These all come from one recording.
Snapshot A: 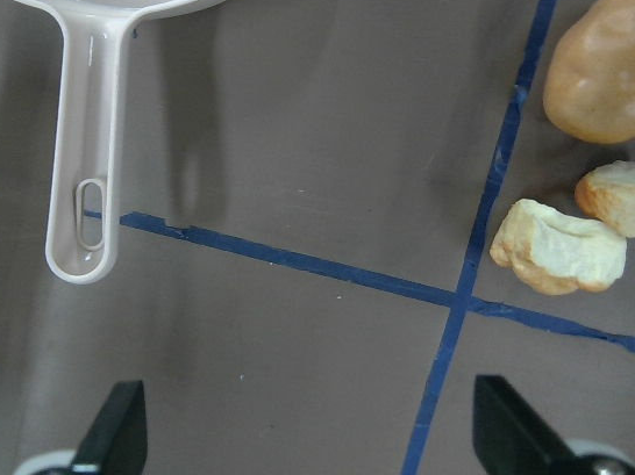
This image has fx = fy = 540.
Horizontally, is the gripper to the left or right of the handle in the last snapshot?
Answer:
right
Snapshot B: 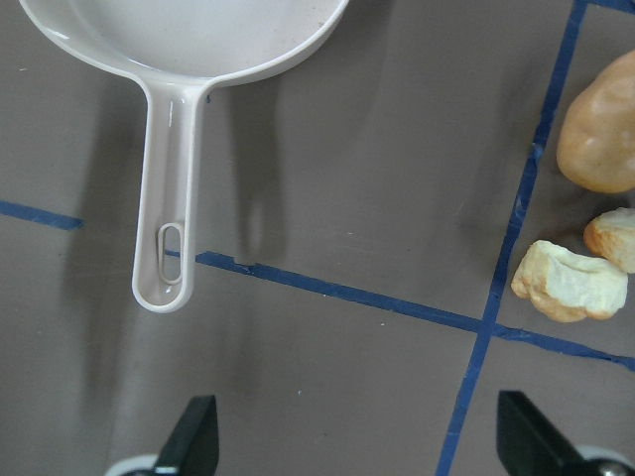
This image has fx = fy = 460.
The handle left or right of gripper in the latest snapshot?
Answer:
left
